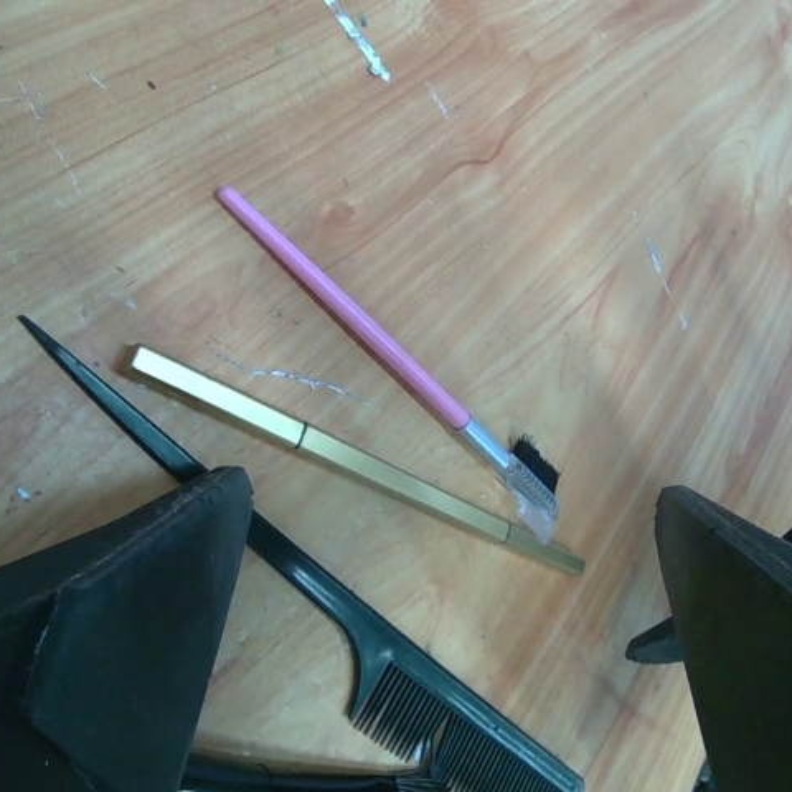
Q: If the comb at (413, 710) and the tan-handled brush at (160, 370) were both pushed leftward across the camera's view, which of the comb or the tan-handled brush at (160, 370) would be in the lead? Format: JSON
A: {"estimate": "the tan-handled brush"}
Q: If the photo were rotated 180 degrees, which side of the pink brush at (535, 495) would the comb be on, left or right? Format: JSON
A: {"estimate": "right"}
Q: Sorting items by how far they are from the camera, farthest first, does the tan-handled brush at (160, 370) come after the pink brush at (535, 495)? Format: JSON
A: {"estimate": "yes"}
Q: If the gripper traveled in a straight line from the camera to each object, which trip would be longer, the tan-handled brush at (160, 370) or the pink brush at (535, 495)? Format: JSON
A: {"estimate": "the pink brush"}
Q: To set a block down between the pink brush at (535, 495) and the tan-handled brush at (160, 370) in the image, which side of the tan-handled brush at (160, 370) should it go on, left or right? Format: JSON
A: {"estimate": "right"}
